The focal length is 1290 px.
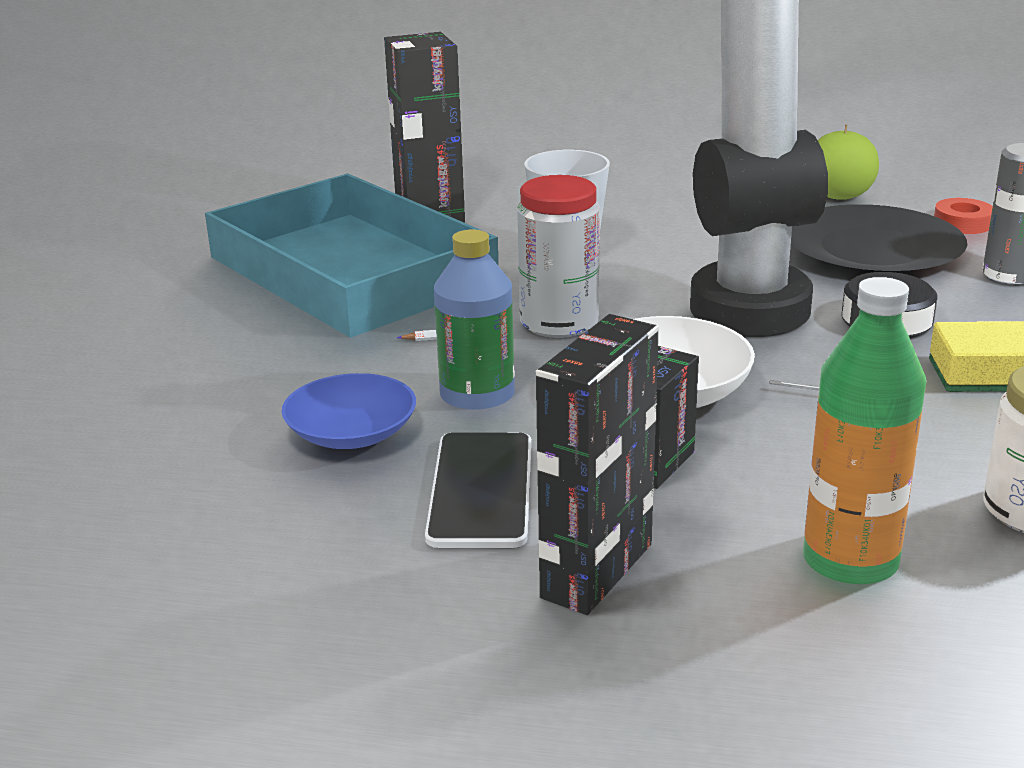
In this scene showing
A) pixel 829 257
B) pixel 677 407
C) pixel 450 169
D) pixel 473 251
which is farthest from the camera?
pixel 450 169

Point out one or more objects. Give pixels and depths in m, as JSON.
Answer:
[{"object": "phone", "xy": [480, 491], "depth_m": 0.972}, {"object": "bottle", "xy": [474, 326], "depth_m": 1.063}]

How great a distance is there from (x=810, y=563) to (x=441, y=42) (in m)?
0.756

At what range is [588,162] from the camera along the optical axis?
1.375 metres

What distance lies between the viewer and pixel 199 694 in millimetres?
794

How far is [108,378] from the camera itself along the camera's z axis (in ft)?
3.828

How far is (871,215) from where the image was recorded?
1.445m

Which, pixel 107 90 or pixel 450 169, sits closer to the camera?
pixel 450 169

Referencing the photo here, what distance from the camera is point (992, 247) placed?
4.235ft

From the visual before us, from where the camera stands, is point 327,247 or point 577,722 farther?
point 327,247

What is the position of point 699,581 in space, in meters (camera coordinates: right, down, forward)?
(0.128, 0.135, 0.882)

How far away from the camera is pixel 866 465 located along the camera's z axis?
830mm

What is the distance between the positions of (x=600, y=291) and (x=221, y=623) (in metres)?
0.591

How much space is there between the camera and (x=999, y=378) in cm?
109.8

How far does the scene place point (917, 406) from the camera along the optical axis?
2.692 ft

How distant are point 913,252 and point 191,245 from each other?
78.9 cm

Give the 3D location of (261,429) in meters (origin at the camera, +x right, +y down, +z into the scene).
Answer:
(-0.210, 0.038, 1.079)

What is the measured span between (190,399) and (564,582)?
437 millimetres
